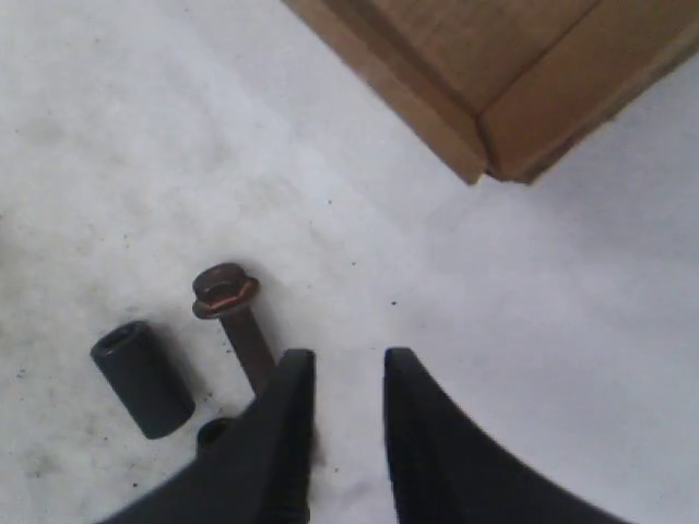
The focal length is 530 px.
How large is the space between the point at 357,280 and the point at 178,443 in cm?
9.0

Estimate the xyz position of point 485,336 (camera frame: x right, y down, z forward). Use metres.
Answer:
(0.044, 0.032, 0.175)

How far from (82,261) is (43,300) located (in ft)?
0.07

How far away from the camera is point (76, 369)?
0.18 metres

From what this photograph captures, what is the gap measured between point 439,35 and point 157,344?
0.409 feet

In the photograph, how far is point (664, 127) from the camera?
0.502ft

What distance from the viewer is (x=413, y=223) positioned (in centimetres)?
16.3

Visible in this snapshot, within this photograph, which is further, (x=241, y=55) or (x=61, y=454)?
(x=61, y=454)

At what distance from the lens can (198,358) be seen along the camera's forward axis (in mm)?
180

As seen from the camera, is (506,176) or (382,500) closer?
(506,176)

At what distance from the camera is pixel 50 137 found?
0.16m

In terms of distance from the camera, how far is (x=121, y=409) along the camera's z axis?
0.614ft

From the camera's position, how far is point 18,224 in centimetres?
16.5

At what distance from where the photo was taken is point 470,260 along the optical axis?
0.17 metres

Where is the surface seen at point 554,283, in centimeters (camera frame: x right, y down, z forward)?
(6.4, 1.4, 16.9)

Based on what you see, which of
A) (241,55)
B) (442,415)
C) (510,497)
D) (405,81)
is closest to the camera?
(510,497)

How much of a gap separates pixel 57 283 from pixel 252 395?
7.3cm

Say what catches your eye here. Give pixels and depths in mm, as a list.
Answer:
- black sleeve (143,378): 165 mm
- rusty bolt (232,311): 159 mm
